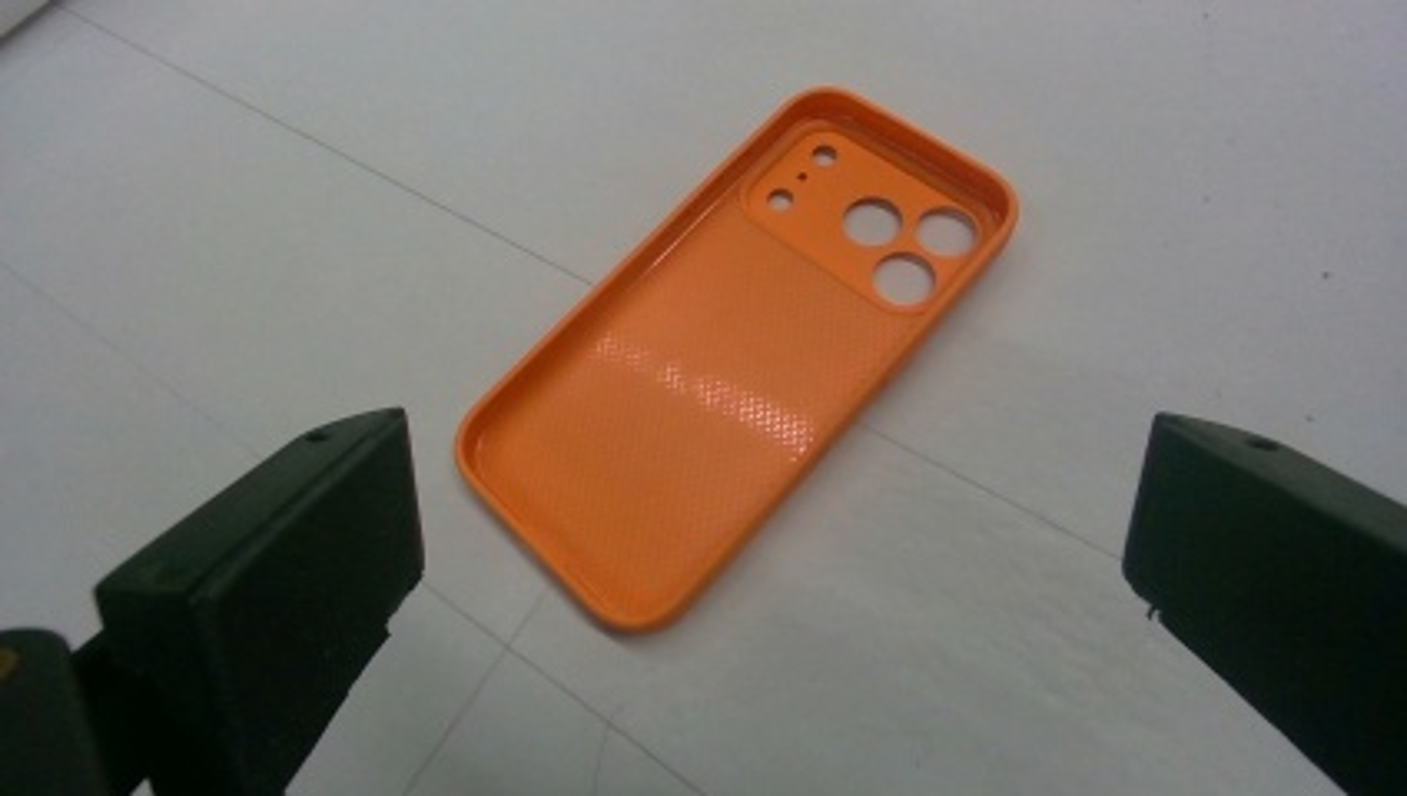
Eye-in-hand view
[request] The case width? No need to be exact.
[reply] 77 mm.
[request] Okay, and how long is the case? No need to be exact.
[reply] 156 mm.
[request] Please give distance of the counter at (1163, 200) from the case at (741, 356). No need to be exact.
[reply] 126 mm.
